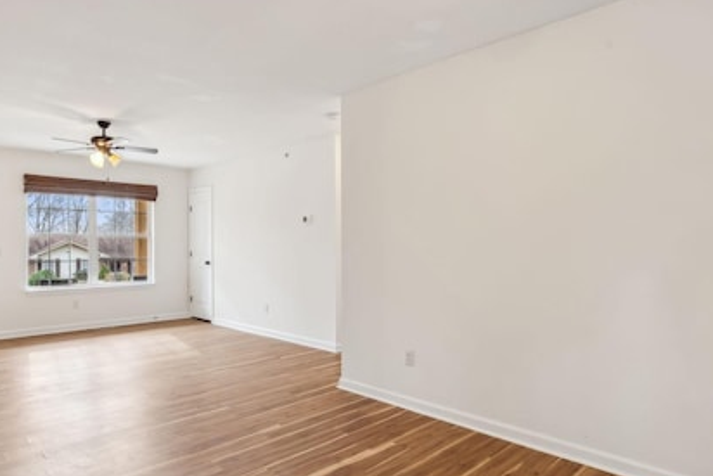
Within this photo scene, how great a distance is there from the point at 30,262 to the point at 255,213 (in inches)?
128

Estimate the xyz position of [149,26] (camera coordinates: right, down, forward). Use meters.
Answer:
(-1.25, -1.27, 2.79)

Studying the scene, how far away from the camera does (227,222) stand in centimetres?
718

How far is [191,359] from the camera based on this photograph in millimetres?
5071

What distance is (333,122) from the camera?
5153 mm

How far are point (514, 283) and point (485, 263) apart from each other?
23 cm

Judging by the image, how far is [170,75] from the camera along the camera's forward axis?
141 inches

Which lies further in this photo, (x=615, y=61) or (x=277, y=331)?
(x=277, y=331)

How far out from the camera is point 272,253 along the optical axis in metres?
6.46

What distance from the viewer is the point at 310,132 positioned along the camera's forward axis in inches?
220

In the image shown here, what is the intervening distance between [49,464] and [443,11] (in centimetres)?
346

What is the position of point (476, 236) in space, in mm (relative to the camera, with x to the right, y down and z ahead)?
(799, -8, 3439)

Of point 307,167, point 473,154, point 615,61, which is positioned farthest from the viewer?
point 307,167

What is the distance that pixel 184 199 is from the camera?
26.0ft

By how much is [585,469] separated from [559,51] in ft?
8.02

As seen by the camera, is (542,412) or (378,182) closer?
(542,412)

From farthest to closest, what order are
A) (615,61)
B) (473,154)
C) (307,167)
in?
(307,167), (473,154), (615,61)

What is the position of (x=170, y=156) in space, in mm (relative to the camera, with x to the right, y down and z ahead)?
(-2749, -1193, 6781)

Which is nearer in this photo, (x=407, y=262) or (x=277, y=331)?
(x=407, y=262)

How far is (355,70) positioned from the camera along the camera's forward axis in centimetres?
370

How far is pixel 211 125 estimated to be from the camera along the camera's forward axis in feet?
16.8

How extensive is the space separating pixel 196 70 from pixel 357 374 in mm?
2772

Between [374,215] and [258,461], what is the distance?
2.09 metres
